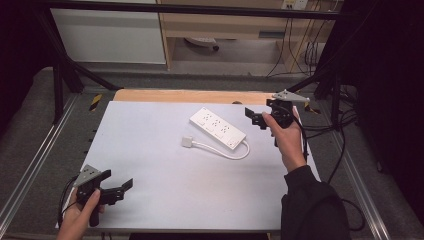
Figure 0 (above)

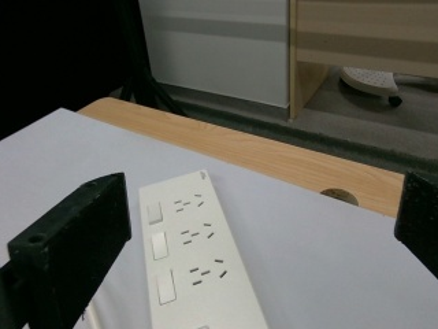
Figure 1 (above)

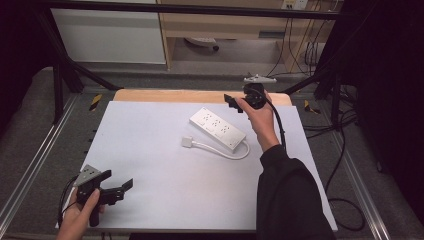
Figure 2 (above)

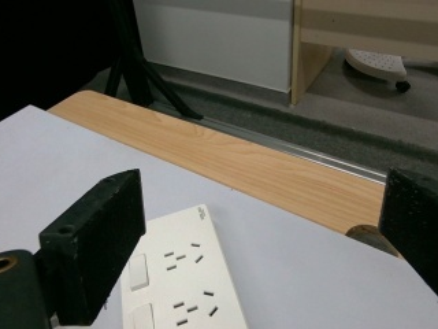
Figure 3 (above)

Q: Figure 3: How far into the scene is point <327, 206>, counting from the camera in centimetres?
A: About 32.0 cm
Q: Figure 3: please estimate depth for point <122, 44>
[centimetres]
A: About 136.3 cm
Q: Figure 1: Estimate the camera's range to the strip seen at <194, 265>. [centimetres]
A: About 26.8 cm
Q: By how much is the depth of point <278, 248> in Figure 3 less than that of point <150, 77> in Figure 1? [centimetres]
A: 130.0 cm
